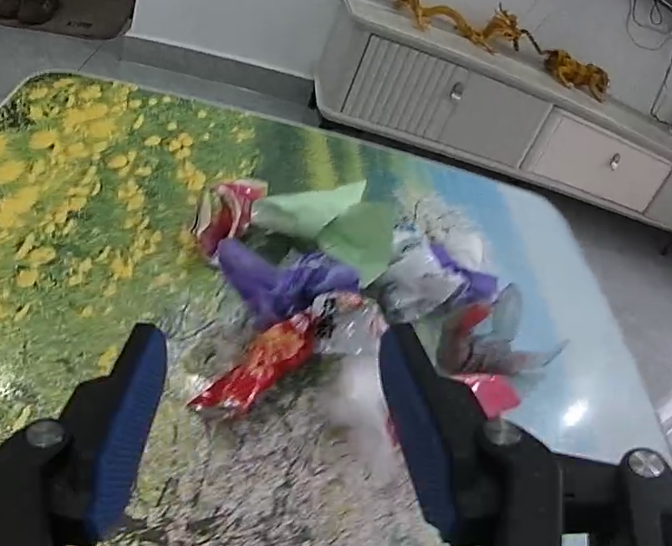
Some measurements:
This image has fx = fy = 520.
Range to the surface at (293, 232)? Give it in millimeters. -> It's roughly 325 mm from the lens.
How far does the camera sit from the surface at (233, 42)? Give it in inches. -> That's 56.5 in.
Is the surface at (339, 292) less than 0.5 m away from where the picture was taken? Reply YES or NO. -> YES
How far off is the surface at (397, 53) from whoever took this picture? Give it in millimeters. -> Roughly 1188 mm from the viewpoint.
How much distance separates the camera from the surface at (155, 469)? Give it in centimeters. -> Looks like 21.8 cm.
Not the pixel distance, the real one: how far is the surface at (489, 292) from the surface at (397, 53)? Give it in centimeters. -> About 100.5 cm.
